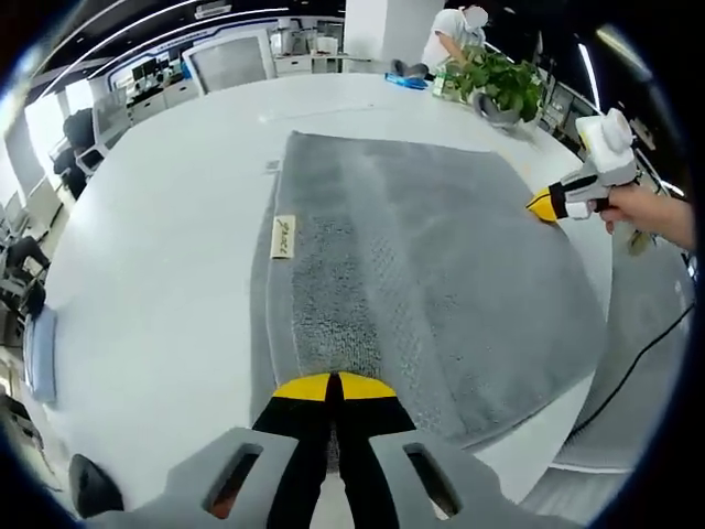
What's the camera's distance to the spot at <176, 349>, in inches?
About 4.9 in.
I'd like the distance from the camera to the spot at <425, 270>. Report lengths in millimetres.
About 157 mm.
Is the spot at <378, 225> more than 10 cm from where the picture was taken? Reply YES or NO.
YES.
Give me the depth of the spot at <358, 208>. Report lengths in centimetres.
About 19.0 cm.
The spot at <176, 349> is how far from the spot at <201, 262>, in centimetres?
About 7.3 cm.
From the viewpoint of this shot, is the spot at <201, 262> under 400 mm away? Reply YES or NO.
YES.
